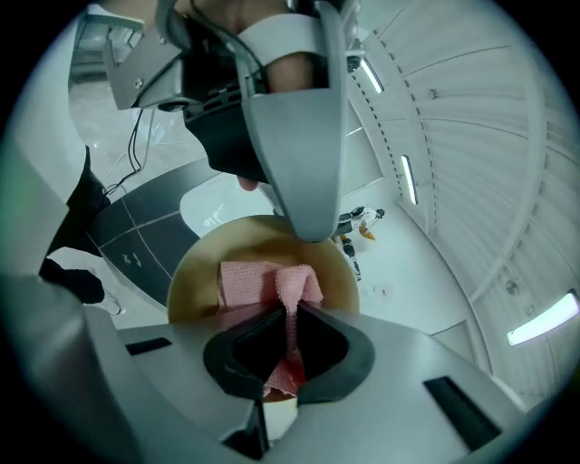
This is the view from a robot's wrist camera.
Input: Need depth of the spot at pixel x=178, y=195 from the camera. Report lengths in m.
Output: 0.30
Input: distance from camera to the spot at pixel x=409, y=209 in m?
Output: 3.47
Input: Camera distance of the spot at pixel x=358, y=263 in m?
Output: 3.59
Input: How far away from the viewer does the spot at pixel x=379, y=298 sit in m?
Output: 2.47
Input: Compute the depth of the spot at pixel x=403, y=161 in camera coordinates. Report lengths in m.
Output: 2.06
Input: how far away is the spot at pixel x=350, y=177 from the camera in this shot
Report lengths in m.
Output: 4.03
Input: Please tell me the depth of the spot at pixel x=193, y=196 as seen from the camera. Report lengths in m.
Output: 0.35
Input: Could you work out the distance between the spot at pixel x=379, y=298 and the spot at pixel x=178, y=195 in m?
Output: 3.39
